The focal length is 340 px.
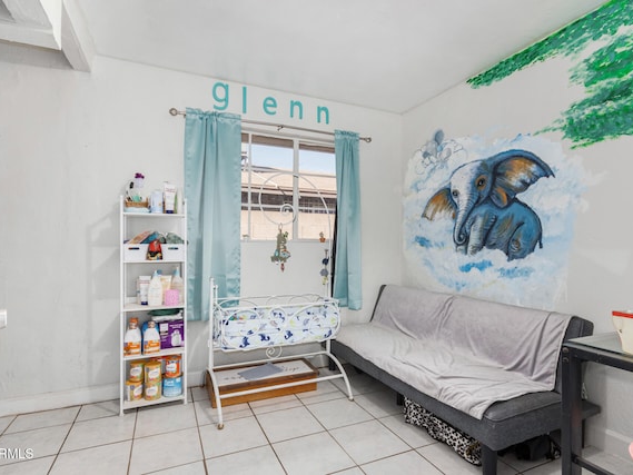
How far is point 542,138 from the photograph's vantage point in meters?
2.35

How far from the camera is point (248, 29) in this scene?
2273mm

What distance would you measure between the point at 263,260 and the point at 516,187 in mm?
2089

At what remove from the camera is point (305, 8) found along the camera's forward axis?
2.06 meters

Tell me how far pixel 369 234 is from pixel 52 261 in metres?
2.68

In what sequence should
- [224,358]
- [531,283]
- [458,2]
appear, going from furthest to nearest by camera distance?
[224,358], [531,283], [458,2]

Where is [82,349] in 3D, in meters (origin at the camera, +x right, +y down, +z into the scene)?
(-1.74, 0.84, 2.52)

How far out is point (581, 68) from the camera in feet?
7.01

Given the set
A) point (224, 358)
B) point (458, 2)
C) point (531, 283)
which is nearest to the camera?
point (458, 2)

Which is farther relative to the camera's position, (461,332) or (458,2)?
(461,332)

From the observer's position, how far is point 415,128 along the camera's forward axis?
3502 millimetres

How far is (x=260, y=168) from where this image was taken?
313 cm

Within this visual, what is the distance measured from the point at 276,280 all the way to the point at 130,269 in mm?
1194

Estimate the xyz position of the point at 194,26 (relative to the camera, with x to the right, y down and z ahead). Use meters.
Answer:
(-0.81, -1.39, 2.24)

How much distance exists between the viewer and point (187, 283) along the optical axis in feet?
8.95

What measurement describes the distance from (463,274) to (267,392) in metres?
1.85

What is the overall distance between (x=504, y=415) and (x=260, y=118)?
109 inches

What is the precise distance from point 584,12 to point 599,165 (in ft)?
3.07

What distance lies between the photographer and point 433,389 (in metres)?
2.00

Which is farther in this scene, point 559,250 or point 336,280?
point 336,280

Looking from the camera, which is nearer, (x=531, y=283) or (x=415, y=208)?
(x=531, y=283)

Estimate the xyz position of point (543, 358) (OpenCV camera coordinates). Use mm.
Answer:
(1328, 710, 2039)

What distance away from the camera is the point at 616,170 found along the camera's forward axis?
1.97 metres
